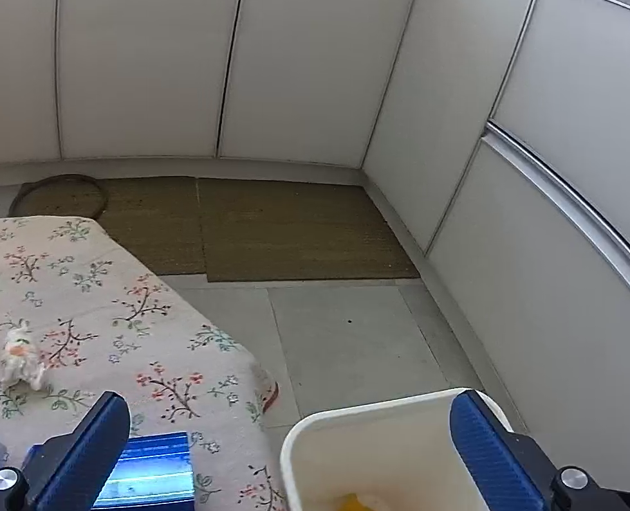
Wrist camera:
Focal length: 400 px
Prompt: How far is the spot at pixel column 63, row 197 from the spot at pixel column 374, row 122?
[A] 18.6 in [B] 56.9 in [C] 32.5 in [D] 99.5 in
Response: C

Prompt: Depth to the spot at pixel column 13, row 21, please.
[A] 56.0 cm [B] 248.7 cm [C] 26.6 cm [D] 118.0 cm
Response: A

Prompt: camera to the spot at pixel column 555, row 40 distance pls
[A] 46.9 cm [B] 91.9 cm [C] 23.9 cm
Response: A

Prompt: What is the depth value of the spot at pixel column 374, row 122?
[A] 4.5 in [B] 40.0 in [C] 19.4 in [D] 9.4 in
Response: B

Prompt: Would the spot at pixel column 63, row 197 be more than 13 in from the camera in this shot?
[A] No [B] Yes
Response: B

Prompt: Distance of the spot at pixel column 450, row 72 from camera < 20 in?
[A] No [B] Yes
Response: A

